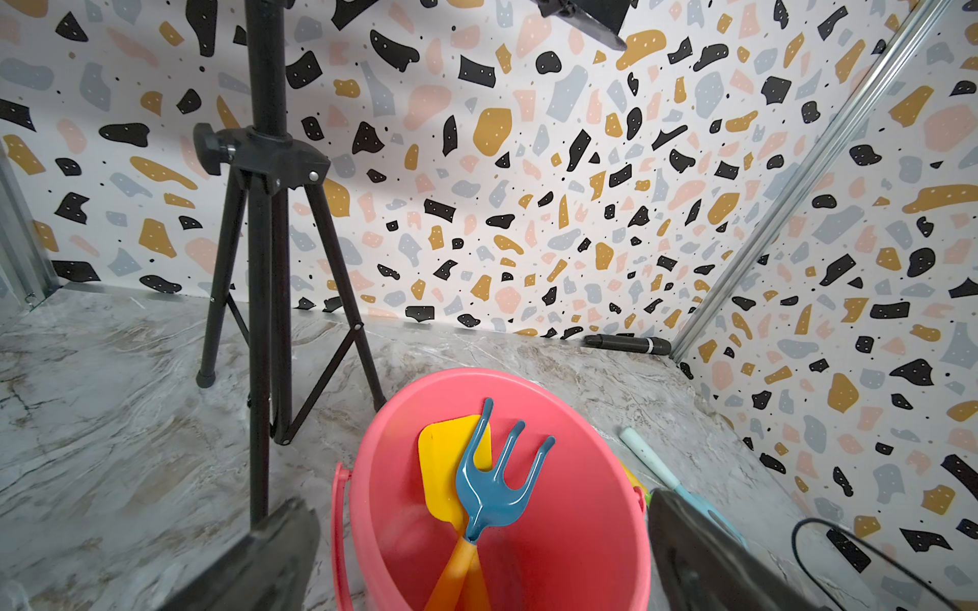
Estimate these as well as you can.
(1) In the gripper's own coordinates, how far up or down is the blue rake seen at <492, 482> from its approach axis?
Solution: Move the gripper 7.0 inches down.
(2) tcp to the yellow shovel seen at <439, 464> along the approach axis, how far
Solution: Roughly 6.3 inches.
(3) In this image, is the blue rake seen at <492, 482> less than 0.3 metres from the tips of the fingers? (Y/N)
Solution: Y
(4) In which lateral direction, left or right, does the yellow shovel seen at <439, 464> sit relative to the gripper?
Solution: Left, no doubt.
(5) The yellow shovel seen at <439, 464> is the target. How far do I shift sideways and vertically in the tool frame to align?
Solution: You'd move 1.6 inches left and 6.5 inches down.
